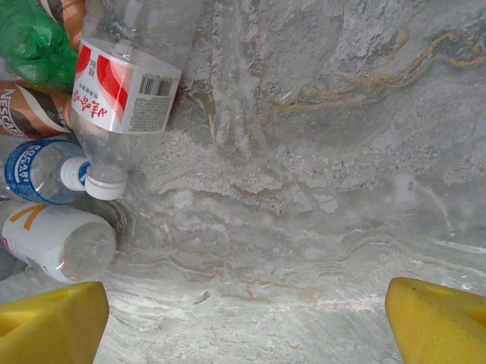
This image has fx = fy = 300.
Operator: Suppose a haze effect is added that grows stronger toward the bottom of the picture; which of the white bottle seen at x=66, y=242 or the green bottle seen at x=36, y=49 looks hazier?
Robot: The white bottle.
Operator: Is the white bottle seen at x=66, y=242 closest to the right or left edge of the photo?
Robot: Left.
